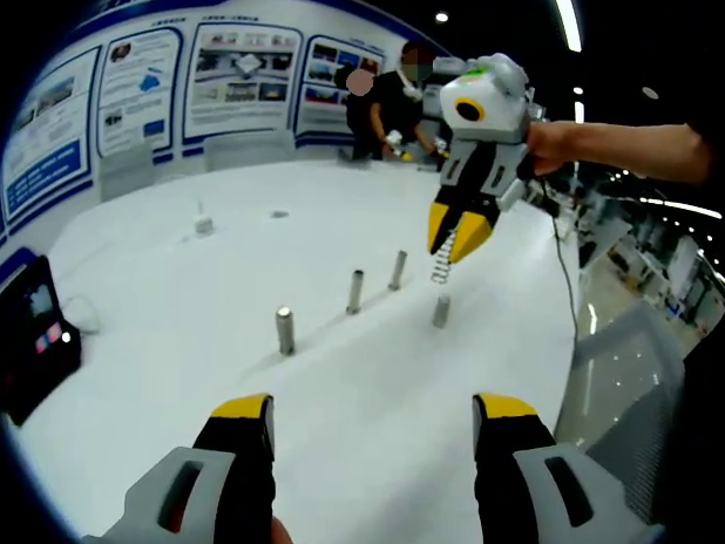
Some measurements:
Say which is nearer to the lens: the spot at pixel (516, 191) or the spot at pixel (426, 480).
The spot at pixel (426, 480), it seems.
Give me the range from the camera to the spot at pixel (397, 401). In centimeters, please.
It's 20.6 cm away.
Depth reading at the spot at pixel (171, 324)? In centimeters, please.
22.6 cm.
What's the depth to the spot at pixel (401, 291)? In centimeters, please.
Looks like 34.8 cm.
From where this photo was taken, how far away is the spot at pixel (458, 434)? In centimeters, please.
The spot at pixel (458, 434) sits about 17.9 cm away.
